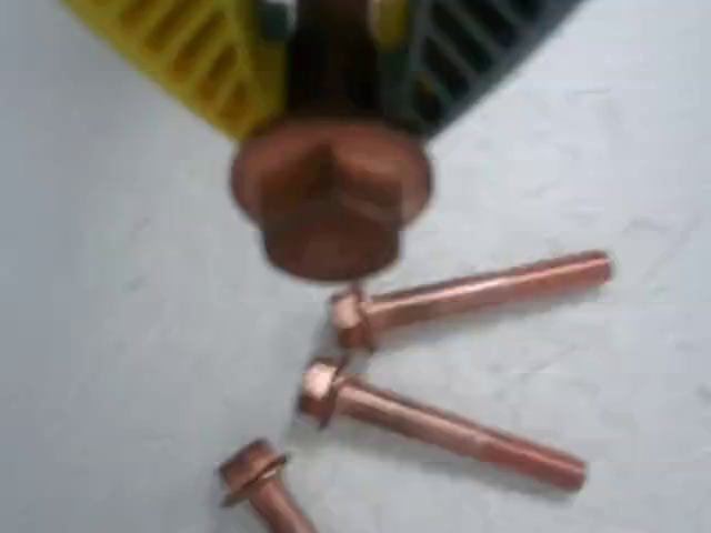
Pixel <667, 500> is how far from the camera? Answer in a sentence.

Pixel <667, 500> has a depth from the camera of 26.6 cm.

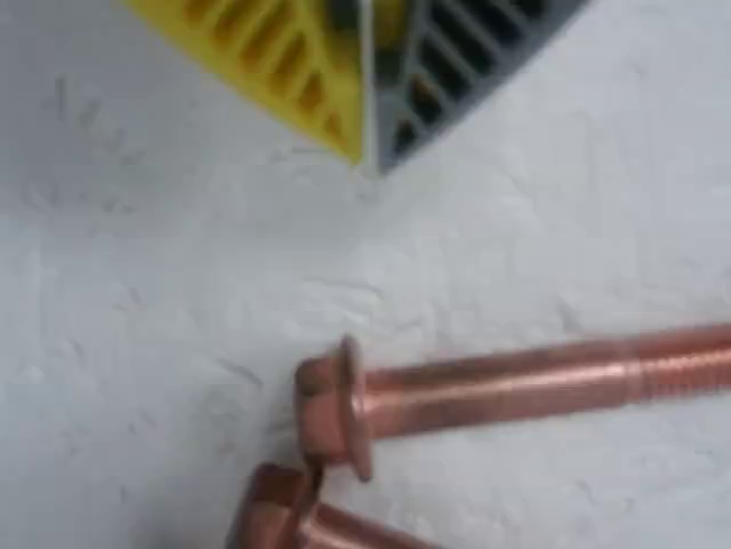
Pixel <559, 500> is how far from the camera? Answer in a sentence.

Pixel <559, 500> has a depth from the camera of 14.5 cm.

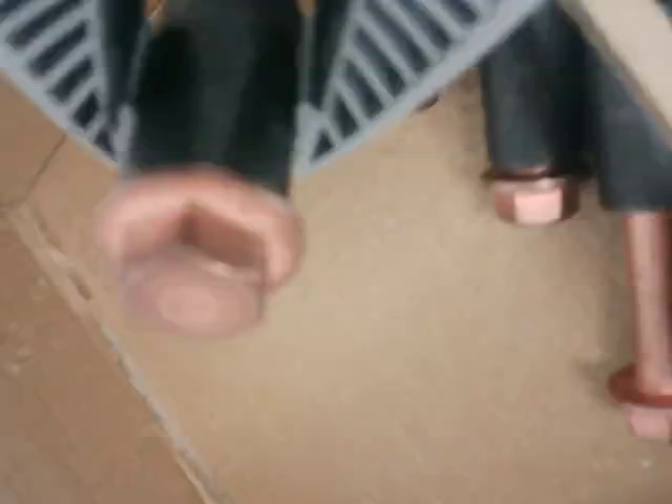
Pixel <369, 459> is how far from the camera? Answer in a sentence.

Pixel <369, 459> has a depth from the camera of 15.9 cm.

